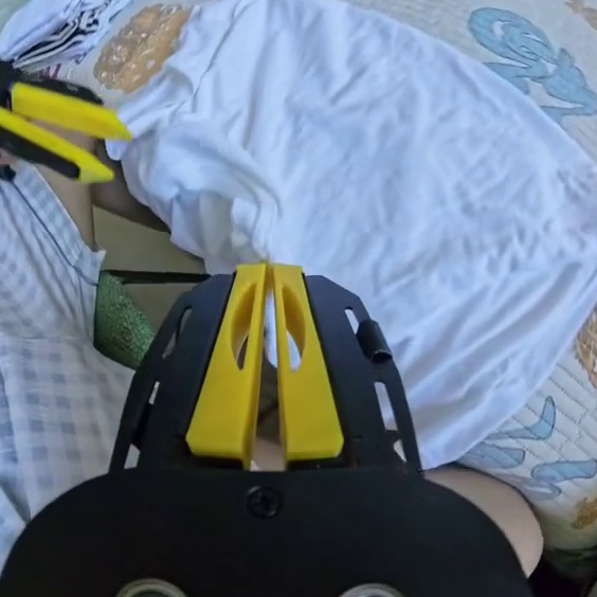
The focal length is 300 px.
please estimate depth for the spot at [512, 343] About 0.197 metres
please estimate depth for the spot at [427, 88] About 0.210 metres
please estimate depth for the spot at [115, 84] About 0.312 metres
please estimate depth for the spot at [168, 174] About 0.286 metres
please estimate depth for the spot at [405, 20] About 0.209 metres
